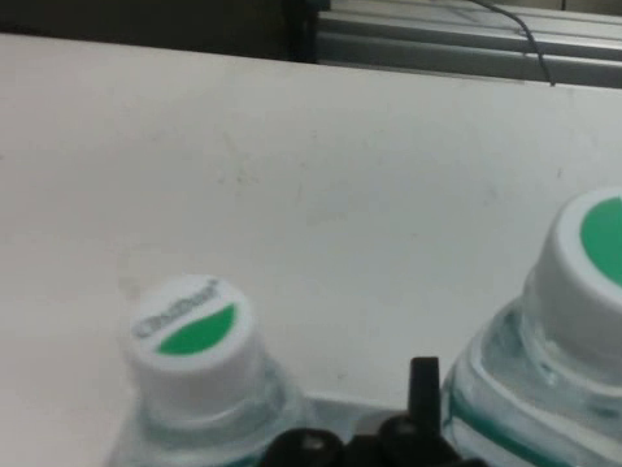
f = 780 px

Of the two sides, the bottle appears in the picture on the left.
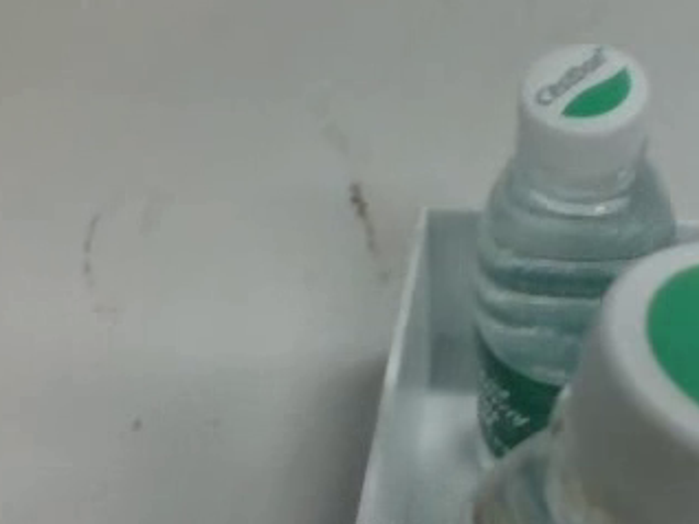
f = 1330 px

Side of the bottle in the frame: right.
